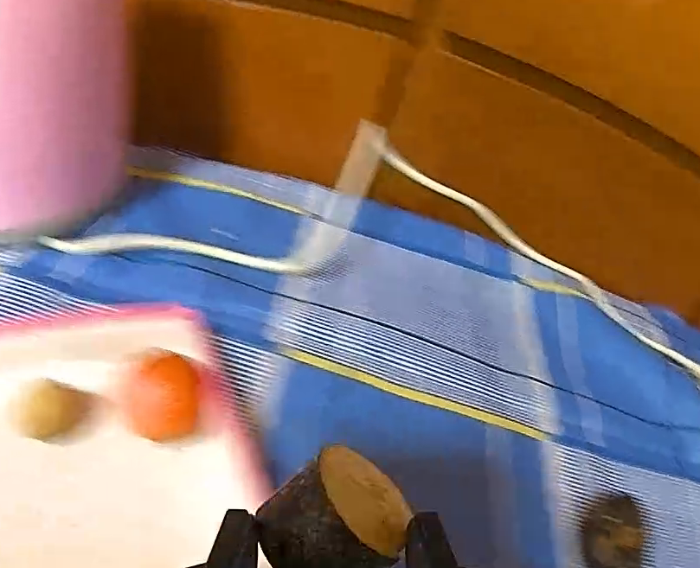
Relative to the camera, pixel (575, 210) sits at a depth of 47 centimeters.
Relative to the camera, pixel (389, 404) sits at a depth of 28 centimeters.
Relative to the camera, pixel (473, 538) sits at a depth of 23 centimeters.
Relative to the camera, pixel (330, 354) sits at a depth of 29 centimeters.
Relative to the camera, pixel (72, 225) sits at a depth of 31 centimeters.
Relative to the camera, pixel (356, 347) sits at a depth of 30 centimeters.
